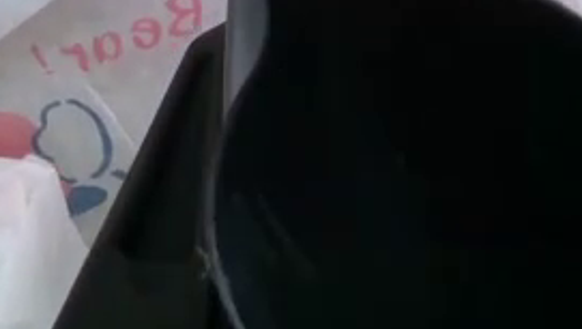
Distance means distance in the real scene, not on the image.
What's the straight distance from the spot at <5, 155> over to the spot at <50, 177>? 0.03 meters.
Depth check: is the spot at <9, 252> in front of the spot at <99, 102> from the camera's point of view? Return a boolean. True
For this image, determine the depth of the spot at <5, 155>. 0.21 meters.
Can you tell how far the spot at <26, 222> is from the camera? 0.19 meters.
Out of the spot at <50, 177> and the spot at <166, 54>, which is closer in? The spot at <50, 177>.
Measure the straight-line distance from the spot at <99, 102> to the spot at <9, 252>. 0.06 meters.
